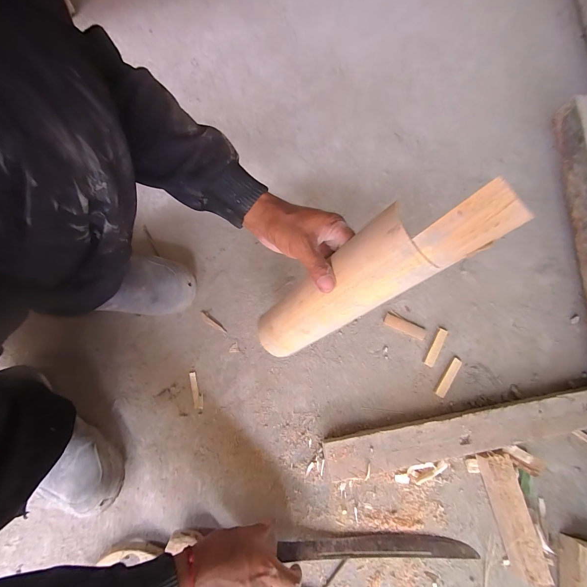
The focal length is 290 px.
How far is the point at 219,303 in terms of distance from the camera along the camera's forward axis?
0.521 m

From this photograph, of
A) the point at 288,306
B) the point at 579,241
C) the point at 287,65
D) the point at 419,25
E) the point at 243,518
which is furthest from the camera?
the point at 419,25

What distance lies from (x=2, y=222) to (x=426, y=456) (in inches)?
21.18

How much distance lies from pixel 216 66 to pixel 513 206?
73.8 cm

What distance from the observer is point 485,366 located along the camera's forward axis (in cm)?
49.9

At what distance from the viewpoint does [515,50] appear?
71.8cm

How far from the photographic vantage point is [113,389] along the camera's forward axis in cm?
47.1

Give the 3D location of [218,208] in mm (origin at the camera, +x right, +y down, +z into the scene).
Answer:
(-89, -102, 347)

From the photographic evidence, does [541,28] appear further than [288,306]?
Yes

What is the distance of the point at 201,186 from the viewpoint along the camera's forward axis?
0.323 meters

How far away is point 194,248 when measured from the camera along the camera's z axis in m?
0.551

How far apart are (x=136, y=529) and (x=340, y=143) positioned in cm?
77.1

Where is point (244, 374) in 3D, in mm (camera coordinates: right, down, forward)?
(-84, 138, 489)

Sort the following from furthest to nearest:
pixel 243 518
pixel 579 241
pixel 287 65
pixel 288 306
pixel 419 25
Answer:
1. pixel 419 25
2. pixel 287 65
3. pixel 579 241
4. pixel 243 518
5. pixel 288 306

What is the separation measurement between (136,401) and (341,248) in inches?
16.10

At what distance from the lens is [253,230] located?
35.9 cm

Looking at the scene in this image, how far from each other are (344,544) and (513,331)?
0.443 meters

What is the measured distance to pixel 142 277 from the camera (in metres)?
0.479

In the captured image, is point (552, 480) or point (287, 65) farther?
point (287, 65)

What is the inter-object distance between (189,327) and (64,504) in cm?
28.6

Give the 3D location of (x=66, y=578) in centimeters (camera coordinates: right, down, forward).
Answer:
(-21.5, 27.0, 27.0)

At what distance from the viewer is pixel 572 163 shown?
21.29 inches
